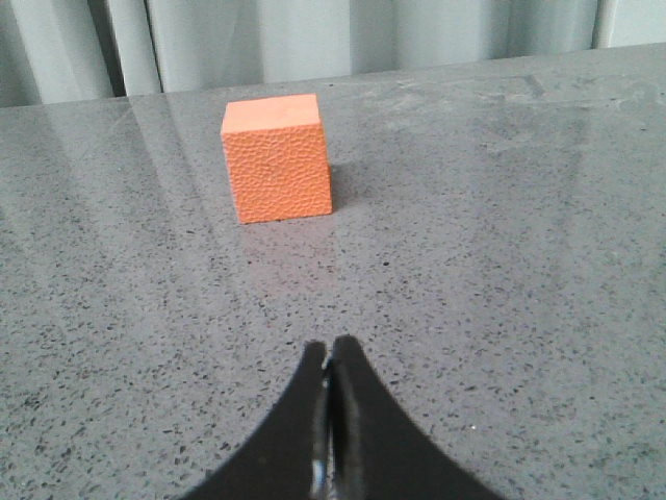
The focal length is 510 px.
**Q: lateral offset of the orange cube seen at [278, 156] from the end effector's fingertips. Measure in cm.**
Left 3.4 cm.

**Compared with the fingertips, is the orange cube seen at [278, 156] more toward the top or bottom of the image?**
Top.

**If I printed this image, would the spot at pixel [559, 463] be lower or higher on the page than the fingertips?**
Lower.

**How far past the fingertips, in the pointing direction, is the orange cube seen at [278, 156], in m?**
Roughly 0.198 m.

